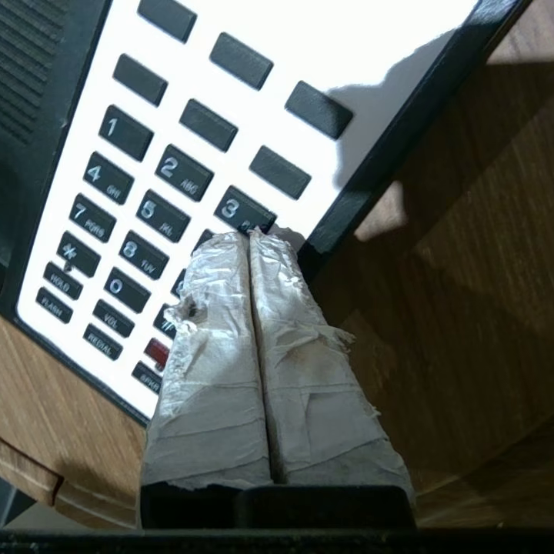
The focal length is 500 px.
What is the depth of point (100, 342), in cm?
17.1
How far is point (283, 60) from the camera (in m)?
0.11
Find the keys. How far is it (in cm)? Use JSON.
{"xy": [158, 205], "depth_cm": 13.6}
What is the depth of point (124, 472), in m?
0.23
